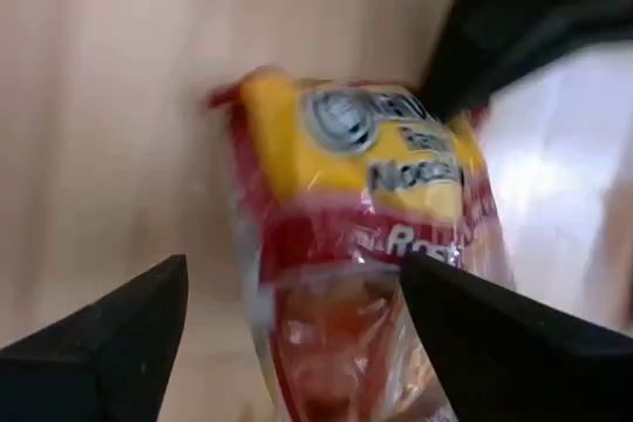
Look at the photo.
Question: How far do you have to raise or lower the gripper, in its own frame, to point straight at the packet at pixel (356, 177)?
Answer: 2.6 centimetres up

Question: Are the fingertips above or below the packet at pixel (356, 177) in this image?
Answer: below

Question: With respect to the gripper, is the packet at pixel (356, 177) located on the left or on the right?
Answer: right

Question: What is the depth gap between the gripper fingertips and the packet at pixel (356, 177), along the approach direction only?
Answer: ~1.0 centimetres

